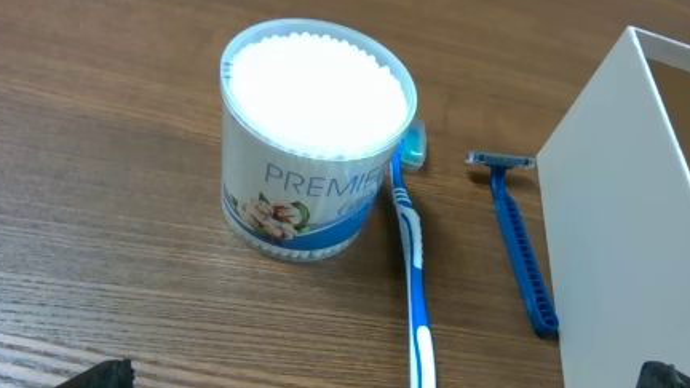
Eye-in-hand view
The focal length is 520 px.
Quick one: depth of pixel <2, 152>, in centimeters? -> Approx. 26.1 centimetres
So how far is pixel <376, 96> from pixel <269, 348>, in centimeters? -> Approx. 11.6 centimetres
How far is pixel <269, 348> from where the picture was taken, in centimeters? -> Approx. 22.4 centimetres
How far is pixel <139, 128> from where the picture was taken, in centimeters? -> Approx. 28.7 centimetres
Estimate depth: pixel <321, 245>. Give it in centimeters. -> Approx. 24.4 centimetres
